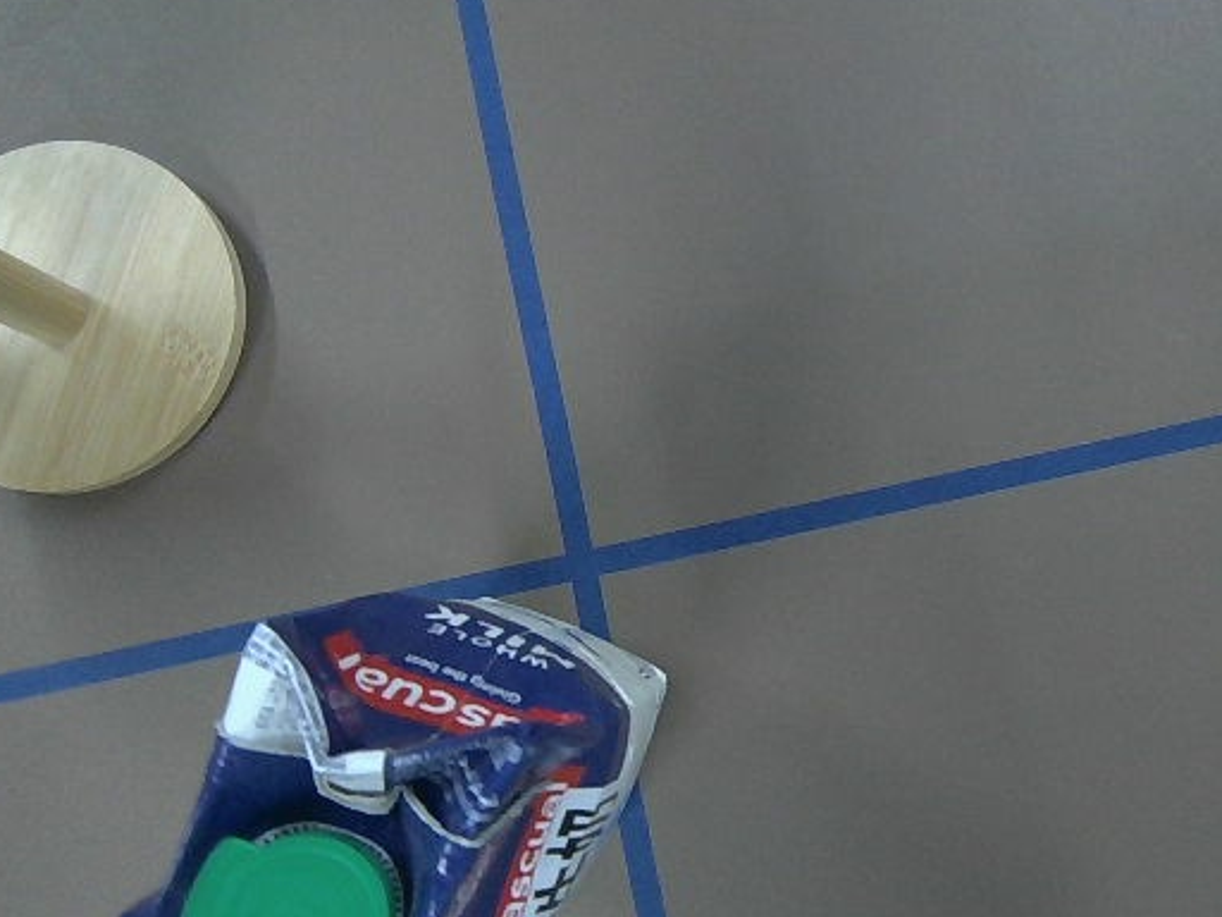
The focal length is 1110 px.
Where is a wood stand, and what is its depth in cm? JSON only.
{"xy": [103, 271], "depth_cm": 39.2}
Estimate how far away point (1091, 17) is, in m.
0.42
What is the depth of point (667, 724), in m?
0.39
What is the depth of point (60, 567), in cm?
39.5
